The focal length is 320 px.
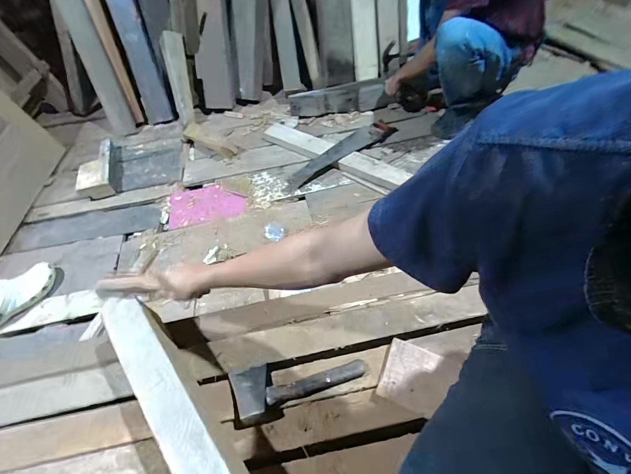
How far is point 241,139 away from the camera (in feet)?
4.889

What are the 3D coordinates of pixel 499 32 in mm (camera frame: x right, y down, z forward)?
(608, -674, 1057)

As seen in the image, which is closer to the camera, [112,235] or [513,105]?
[513,105]

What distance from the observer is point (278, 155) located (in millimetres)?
1393

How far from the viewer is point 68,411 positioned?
0.663m

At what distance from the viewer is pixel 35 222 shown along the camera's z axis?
1.240 meters

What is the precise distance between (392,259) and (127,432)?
0.651 metres

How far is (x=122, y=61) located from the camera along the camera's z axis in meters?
1.546

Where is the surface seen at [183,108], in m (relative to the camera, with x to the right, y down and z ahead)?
(-0.686, -0.669, 1.660)

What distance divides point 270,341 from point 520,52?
4.355 ft

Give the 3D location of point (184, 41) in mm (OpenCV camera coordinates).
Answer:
(-622, -931, 1522)

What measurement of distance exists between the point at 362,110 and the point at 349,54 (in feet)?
1.771

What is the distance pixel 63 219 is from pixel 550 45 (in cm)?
256.3

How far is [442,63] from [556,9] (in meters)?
1.375

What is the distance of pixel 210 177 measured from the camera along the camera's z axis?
1356 mm

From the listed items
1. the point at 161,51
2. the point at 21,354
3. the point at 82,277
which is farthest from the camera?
the point at 161,51

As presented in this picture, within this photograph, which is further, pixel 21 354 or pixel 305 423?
pixel 21 354

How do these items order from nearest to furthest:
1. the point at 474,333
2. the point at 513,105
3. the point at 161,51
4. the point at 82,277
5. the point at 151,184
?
1. the point at 513,105
2. the point at 474,333
3. the point at 82,277
4. the point at 151,184
5. the point at 161,51

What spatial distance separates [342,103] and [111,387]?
1425 millimetres

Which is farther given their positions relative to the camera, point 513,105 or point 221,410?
point 221,410

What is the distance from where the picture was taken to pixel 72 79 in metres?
1.718

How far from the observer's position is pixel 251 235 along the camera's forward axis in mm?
1109

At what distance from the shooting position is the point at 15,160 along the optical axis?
1.362m
